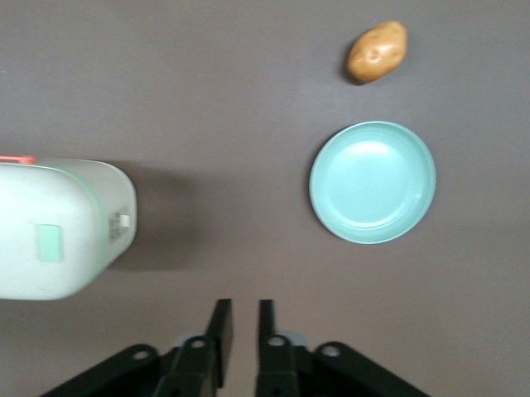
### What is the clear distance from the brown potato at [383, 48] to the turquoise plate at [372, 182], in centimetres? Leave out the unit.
5.8

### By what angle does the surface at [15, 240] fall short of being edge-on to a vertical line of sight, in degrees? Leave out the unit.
89

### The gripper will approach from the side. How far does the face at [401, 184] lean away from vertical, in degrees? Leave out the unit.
87

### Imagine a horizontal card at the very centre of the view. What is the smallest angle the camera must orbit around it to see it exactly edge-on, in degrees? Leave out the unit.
79

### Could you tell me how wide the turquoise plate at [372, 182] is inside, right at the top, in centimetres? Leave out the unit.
18.8

